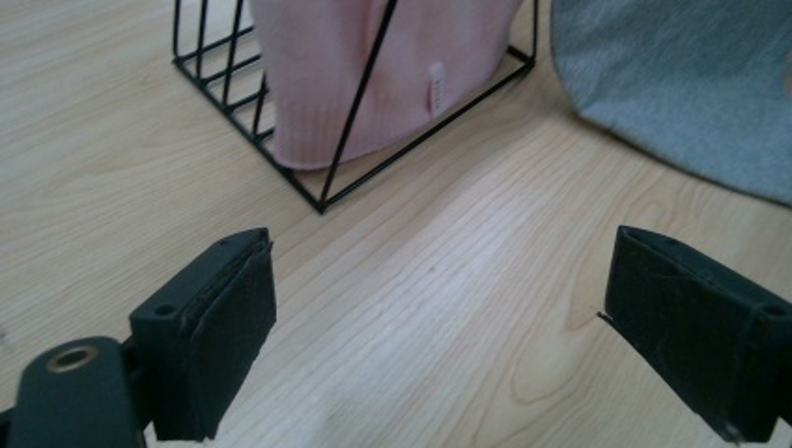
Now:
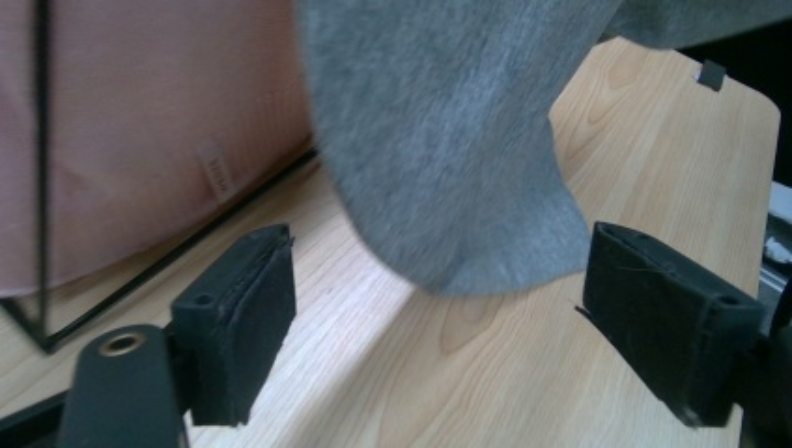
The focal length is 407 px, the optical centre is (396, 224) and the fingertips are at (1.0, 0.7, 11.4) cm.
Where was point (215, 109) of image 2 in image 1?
[453, 33]
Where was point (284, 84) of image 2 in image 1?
[493, 20]
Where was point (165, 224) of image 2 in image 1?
[394, 131]
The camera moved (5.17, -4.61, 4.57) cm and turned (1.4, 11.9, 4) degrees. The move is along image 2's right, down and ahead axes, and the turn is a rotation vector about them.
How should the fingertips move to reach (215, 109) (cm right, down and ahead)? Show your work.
Match in image 1: (453, 33)
Lens distortion: small
With the camera's turn undone = (453, 33) rotated by (-1.4, -11.9, -4) degrees = (355, 45)
Shift in x = 355 - 215 = 140 px
Pixels from centre = 355 - 396 = -41 px
Depth = (focal length * move right - pixels from centre * move ahead) / shift = (407 * 5.17 - (-41) * 4.57) / 140 = (2104.19 - (-187.37)) / 140 = 2291.56 / 140 = 16.4 cm
Right of the camera = (x - centre x) * depth / focal length = (215 - 396) * 16.4 / 407 = -7.3 cm
Down from the camera = (y - centre y) * depth / focal length = (109 - 224) * 16.4 / 407 = -4.6 cm
From the fingertips = (right, down, depth) - fingertips = (-7.3, -4.6, 16.4) - (1.0, 0.7, 11.4) = (-8.3, -5.3, 5.0) cm
Between the fingers? no
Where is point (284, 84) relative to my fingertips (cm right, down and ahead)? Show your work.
Match in image 1: (493, 20)
Lens distortion: small
With the camera's turn undone = (493, 20) rotated by (-1.4, -11.9, -4) degrees = (393, 34)
Shift in x = 393 - 284 = 109 px
Pixels from centre = 393 - 396 = -3 px
Depth = (focal length * move right - pixels from centre * move ahead) / shift = (407 * 5.17 - (-3) * 4.57) / 109 = (2104.19 - (-13.71)) / 109 = 2117.9 / 109 = 19.4 cm
Right of the camera = (x - centre x) * depth / focal length = (284 - 396) * 19.4 / 407 = -5.3 cm
Down from the camera = (y - centre y) * depth / focal length = (84 - 224) * 19.4 / 407 = -6.7 cm
From the fingertips = (right, down, depth) - fingertips = (-5.3, -6.7, 19.4) - (1.0, 0.7, 11.4) = (-6.3, -7.4, 8.0) cm
Between the fingers? no
